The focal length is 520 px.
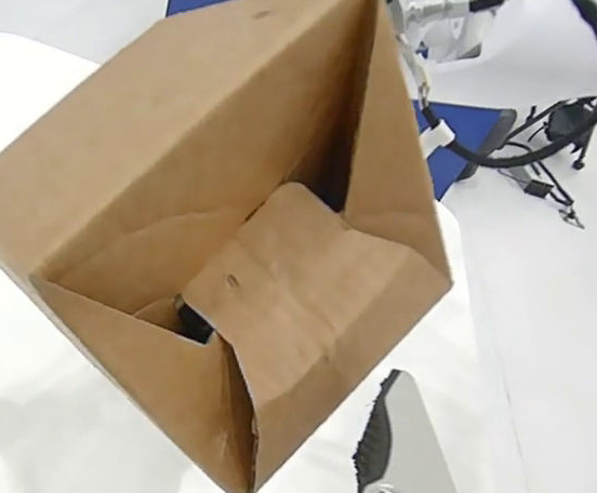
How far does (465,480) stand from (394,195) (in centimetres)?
30.5

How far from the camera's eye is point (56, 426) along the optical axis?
26.2 centimetres

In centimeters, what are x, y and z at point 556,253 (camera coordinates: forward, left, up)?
(253.1, -109.4, -4.6)

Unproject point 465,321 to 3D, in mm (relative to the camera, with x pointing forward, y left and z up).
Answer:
(509, -151, -69)

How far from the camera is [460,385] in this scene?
1.424 feet

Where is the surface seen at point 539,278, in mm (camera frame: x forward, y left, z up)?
(2284, -934, -137)

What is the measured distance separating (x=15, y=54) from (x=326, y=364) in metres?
0.628

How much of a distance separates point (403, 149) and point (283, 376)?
5.1cm

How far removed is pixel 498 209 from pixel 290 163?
8.895 ft

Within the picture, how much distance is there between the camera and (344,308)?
113 mm

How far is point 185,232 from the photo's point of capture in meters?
0.097

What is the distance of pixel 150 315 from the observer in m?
0.097

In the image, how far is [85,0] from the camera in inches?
114.63

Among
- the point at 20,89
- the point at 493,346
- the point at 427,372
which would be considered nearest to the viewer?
the point at 427,372

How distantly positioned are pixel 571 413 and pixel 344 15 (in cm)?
185.7

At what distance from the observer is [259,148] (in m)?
0.103

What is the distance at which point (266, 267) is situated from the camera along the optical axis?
0.359 feet

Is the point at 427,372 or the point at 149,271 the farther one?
the point at 427,372

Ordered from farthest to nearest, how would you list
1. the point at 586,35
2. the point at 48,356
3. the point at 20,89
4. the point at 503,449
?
the point at 503,449
the point at 20,89
the point at 586,35
the point at 48,356

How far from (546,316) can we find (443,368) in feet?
5.971

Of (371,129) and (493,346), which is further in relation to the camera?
(493,346)

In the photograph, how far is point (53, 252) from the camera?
0.077m

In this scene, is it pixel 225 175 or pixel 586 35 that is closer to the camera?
pixel 225 175
